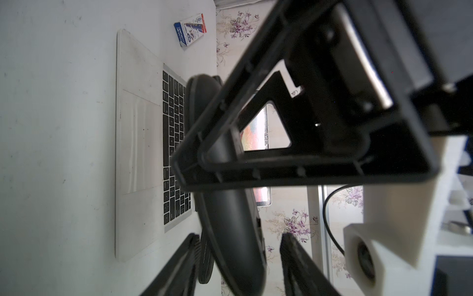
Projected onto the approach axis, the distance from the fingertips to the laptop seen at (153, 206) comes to 150 mm.
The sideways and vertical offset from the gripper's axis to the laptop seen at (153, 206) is 148 mm left and 125 mm down.
